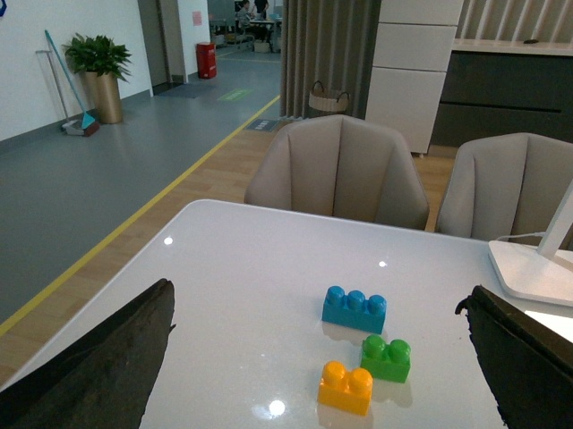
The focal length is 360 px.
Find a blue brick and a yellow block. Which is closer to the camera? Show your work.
Blue brick: pixel (354, 312), depth ≈ 54.5 cm
Yellow block: pixel (345, 389), depth ≈ 42.8 cm
Compare the depths: 42.8 < 54.5
Closer to the camera: yellow block
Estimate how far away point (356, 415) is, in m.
0.45
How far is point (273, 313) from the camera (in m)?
0.60
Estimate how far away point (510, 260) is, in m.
0.72
